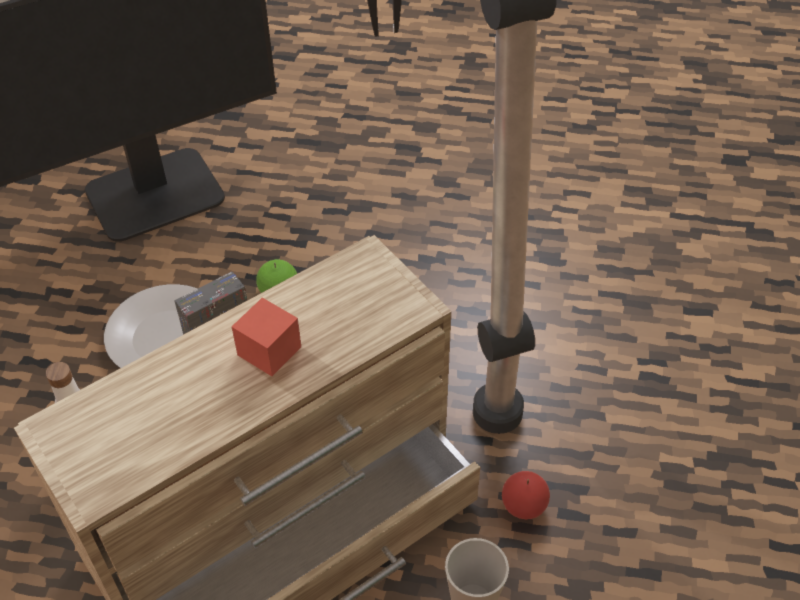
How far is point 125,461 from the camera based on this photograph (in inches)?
45.88

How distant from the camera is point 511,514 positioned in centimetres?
147.8

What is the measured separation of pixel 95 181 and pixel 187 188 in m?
0.172

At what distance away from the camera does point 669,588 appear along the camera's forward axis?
140.4 cm

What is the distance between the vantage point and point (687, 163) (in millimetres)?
1948

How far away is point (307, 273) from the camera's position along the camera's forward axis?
1345 millimetres

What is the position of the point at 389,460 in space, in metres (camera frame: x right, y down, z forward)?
(-0.015, 0.232, 1.519)

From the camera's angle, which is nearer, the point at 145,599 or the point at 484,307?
the point at 145,599

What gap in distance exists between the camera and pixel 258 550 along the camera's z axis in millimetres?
1428

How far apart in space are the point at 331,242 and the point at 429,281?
19.2 centimetres

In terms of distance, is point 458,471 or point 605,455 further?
point 605,455

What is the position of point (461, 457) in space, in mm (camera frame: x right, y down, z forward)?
(84, 216, 1441)

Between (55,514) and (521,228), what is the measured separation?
2.529 ft

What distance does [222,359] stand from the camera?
49.47 inches

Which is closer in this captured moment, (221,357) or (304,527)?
(221,357)

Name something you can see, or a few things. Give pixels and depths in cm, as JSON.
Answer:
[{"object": "monitor", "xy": [127, 95], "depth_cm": 172.4}]

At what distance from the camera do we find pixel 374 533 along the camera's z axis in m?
1.349

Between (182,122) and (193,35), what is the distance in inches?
6.68
